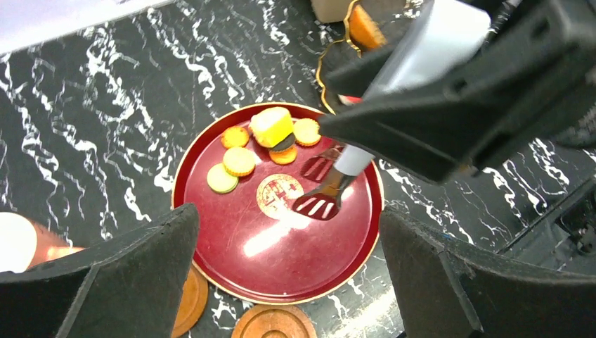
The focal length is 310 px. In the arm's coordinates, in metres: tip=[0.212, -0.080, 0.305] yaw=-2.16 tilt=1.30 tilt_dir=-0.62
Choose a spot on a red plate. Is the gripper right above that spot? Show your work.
Red plate: at (278, 257)
Spot straight below the gripper: (265, 272)
Offset right in the image ~ 0.017 m
Offset up in the image ~ 0.020 m
Image right, in the arm's axes = (cos(yaw), sin(yaw)) = (cos(-2.16), sin(-2.16)) = (-0.556, -0.831)
Image up, in the arm's axes = (-sin(yaw), cos(yaw)) = (0.831, -0.556)
Move = offset right * image right + offset up * image up = 0.017 * (-0.556, -0.831) + 0.020 * (0.831, -0.556) = (0.007, -0.025) m
New position = tip + move = (0.212, -0.080) + (0.007, -0.025) = (0.219, -0.105) m
Distance to move = sqrt(0.007**2 + (-0.025)**2) = 0.026 m
Lined up (within 0.02 m)? 0.026 >= 0.02, so no
